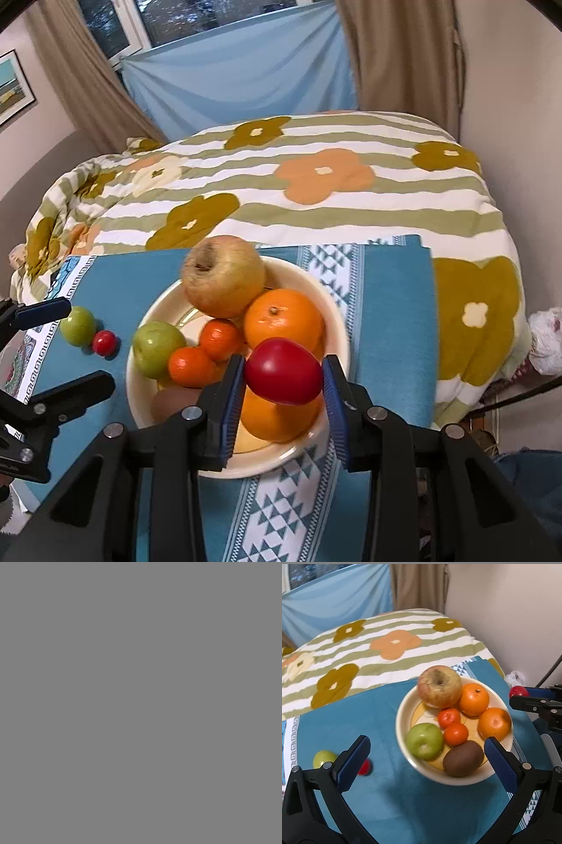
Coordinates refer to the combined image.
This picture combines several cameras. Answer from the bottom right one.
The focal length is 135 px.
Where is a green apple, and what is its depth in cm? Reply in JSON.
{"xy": [425, 740], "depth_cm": 16.8}
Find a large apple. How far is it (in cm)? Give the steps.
Pixel: (439, 687)
Edges: (417, 685), (462, 690)
Size in pixels = √((462 − 417)² + (690 − 685)²) = 45 px
Actual size ≈ 6.9 cm
Depth = focal length × actual size ÷ size in pixels = 135 × 6.9 ÷ 45 = 20.7 cm
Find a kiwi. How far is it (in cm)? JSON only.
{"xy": [463, 759], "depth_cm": 16.4}
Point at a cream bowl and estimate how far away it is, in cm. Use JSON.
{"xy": [405, 708], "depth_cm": 21.9}
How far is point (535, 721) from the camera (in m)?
0.44
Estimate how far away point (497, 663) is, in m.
0.60
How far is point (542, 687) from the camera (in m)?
0.56
